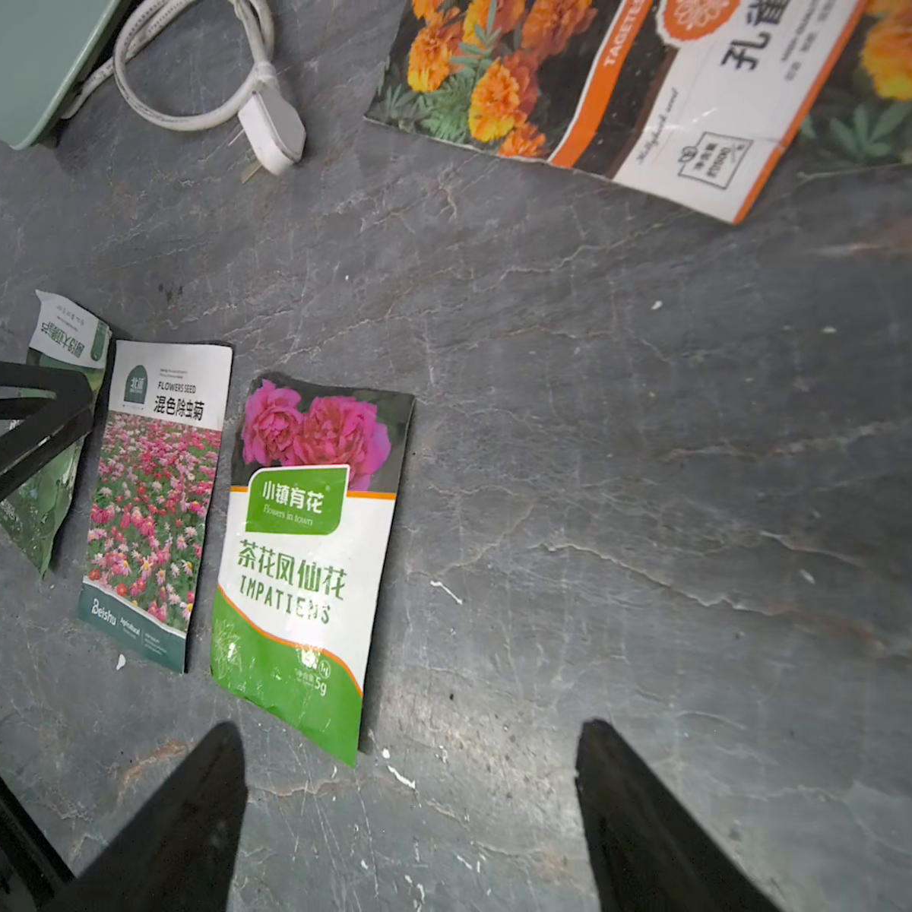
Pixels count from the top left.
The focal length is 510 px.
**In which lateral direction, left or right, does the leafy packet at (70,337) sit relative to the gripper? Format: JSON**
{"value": "left"}

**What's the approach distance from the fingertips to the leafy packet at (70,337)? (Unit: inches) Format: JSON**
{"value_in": 11.8}

